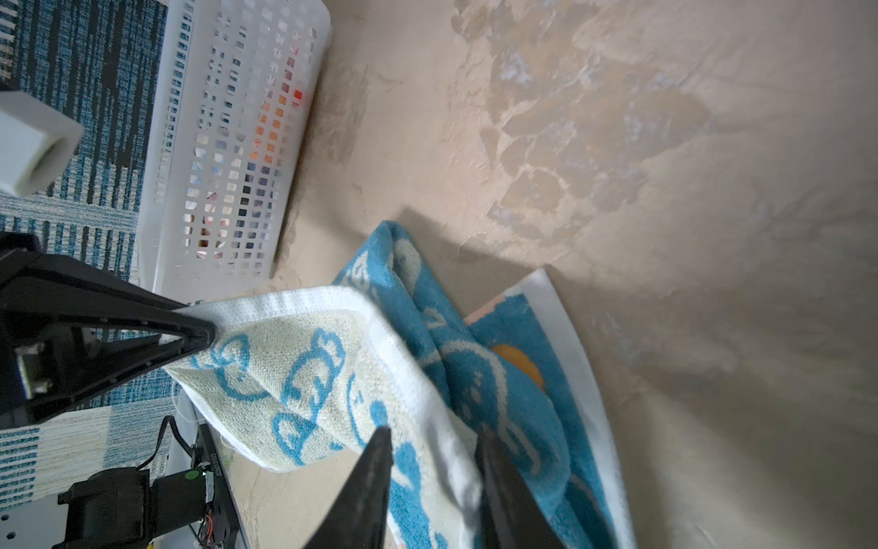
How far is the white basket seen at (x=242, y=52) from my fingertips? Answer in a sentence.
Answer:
Measured at the fingertips, my distance to the white basket is 12.0 in.
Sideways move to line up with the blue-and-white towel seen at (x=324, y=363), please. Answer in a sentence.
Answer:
Measured sideways from the fingers, the position of the blue-and-white towel is 2.5 in to the left.
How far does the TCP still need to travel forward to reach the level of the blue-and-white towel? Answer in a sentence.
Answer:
Ignoring sideways offset, the blue-and-white towel is ahead of the fingertips along the gripper's pointing direction by 3.2 in.
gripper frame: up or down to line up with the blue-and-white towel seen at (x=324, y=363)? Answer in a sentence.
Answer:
For pointing at the blue-and-white towel seen at (x=324, y=363), the required vertical shift in the tool frame is down.
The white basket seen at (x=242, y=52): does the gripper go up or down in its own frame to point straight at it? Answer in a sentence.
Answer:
To aim directly at the white basket seen at (x=242, y=52), the end effector must shift, in its own frame, up.
